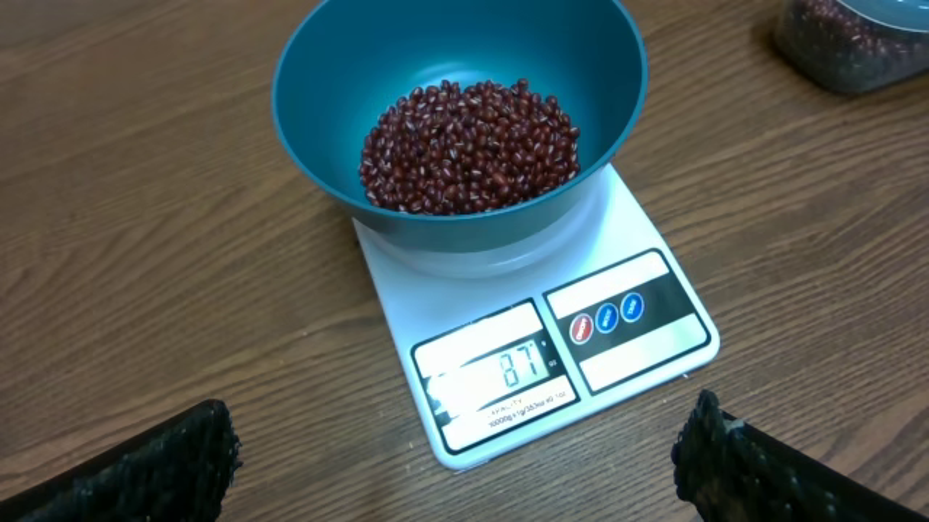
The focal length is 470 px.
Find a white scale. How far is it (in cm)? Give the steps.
Position in the image: (546, 325)
Edge pixels: (398, 350), (670, 254)
Span in pixels = sqrt((670 - 398)**2 + (350 - 254)**2) = 288 px
True span ~ 15.0 cm
Depth = focal length * true span / span in pixels = 470 * 15.0 / 288 = 24.5 cm
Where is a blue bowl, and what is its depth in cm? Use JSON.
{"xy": [372, 48], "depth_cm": 26.4}
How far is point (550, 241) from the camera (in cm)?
24.2
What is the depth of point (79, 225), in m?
0.315
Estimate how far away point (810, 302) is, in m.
0.250
